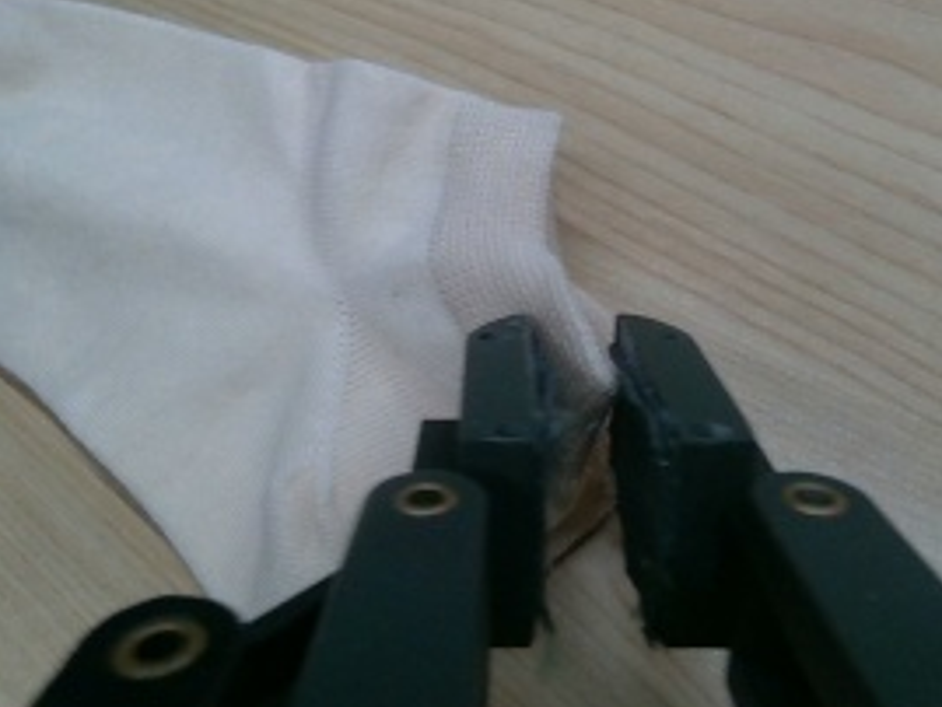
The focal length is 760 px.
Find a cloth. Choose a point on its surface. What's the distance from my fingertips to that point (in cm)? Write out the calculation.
Where the fingertips would meet: pixel (573, 383), depth ≈ 11.2 cm
Cloth: pixel (218, 225), depth ≈ 13.5 cm
Ahead = object depth - fingertip depth = 13.5 - 11.2 = 2.3 cm
Right of the fingertips ≈ -6.1 cm
Down from the fingertips ≈ -2.7 cm
Total distance = √(ahead² + right² + down²) = √(2.3² + (-6.1)² + (-2.7)²) = 7.1 cm
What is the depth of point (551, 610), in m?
0.111
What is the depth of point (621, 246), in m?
0.141
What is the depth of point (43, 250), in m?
0.149
